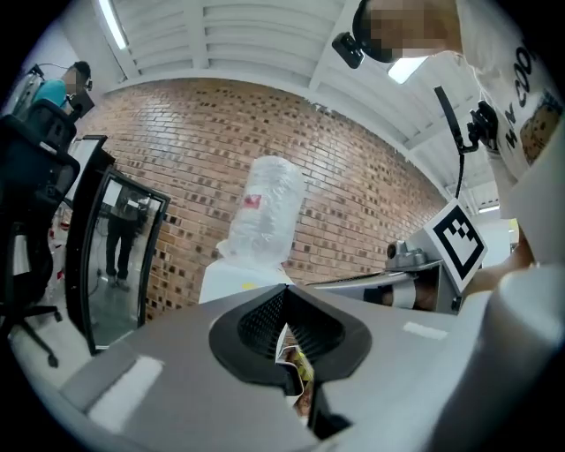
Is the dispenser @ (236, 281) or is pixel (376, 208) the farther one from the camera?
Pixel (376, 208)
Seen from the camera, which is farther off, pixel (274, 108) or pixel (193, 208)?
Pixel (274, 108)
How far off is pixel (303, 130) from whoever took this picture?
38.5 inches
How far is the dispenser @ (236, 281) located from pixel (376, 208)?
47.3 inches
